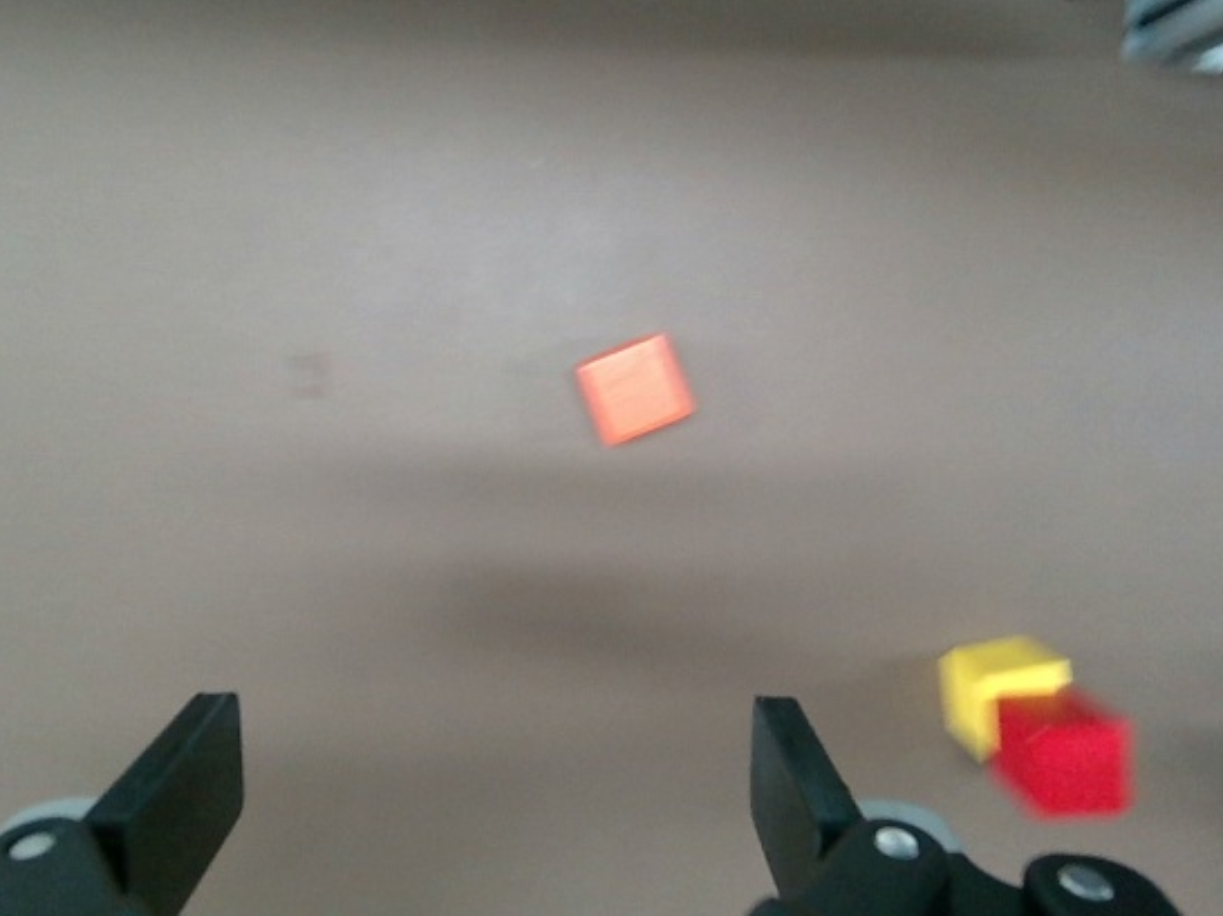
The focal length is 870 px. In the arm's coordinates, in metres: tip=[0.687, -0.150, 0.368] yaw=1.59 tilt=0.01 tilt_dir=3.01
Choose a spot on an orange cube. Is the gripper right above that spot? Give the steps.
Orange cube: pixel (632, 384)
Spot straight below the gripper: (537, 441)
Offset right in the picture: about 0.058 m
Offset up in the picture: about 0.037 m
Picture right, in the arm's axes = (cos(yaw), sin(yaw)) = (cos(1.59), sin(1.59)) = (-0.019, 1.000)
Picture up, in the arm's axes = (-sin(yaw), cos(yaw)) = (-1.000, -0.019)
Move = offset right * picture right + offset up * picture up = 0.058 * (-0.019, 1.000) + 0.037 * (-1.000, -0.019) = (-0.038, 0.057) m
New position = tip + move = (0.687, -0.150) + (-0.038, 0.057) = (0.649, -0.093) m
Distance to move = sqrt((-0.038)^2 + 0.057^2) = 0.069 m
Lined up (within 0.02 m)? 0.069 >= 0.02, so no
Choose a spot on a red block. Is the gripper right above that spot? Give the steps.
Red block: pixel (1067, 749)
Spot straight below the gripper: (537, 441)
Offset right in the picture: about 0.285 m
Offset up in the picture: about -0.162 m
Picture right, in the arm's axes = (cos(yaw), sin(yaw)) = (cos(1.59), sin(1.59)) = (-0.019, 1.000)
Picture up, in the arm's axes = (-sin(yaw), cos(yaw)) = (-1.000, -0.019)
Move = offset right * picture right + offset up * picture up = 0.285 * (-0.019, 1.000) + (-0.162) * (-1.000, -0.019) = (0.157, 0.288) m
New position = tip + move = (0.687, -0.150) + (0.157, 0.288) = (0.844, 0.138) m
Distance to move = sqrt(0.157^2 + 0.288^2) = 0.328 m
Lined up (within 0.02 m)? 0.328 >= 0.02, so no
